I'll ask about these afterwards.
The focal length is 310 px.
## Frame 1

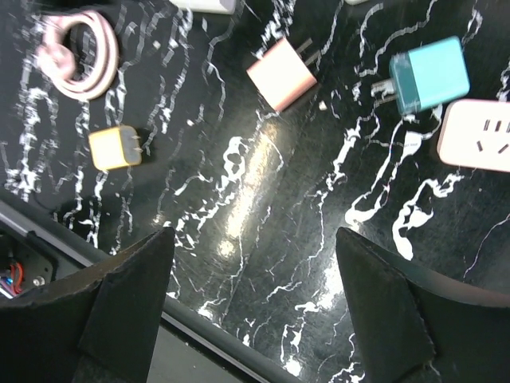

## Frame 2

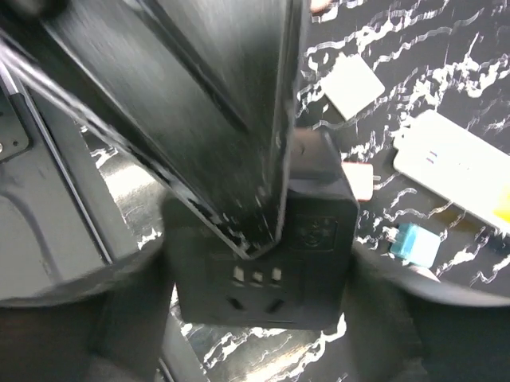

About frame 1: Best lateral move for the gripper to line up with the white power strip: right.
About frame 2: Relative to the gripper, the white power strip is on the right.
